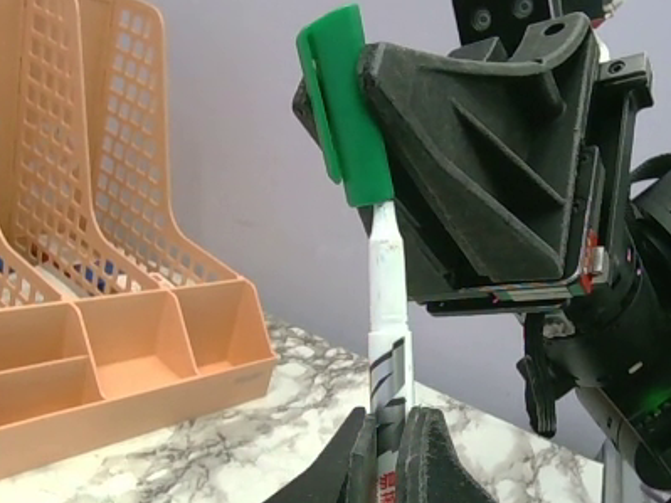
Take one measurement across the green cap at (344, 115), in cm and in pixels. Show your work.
Real size ≈ 3.9 cm
Opposite edges: (326, 15), (361, 205)
Size in the image = √((361 - 326)² + (205 - 15)²) = 193 px
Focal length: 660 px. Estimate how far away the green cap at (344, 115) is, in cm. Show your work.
Distance = focal length · real size / size in the image = 660 · 3.9 / 193 = 13.3 cm
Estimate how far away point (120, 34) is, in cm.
63.5
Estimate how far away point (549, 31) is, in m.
0.22
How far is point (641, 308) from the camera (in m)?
0.27
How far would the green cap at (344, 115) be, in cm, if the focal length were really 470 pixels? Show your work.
Distance = focal length · real size / size in the image = 470 · 3.9 / 193 = 9.5 cm
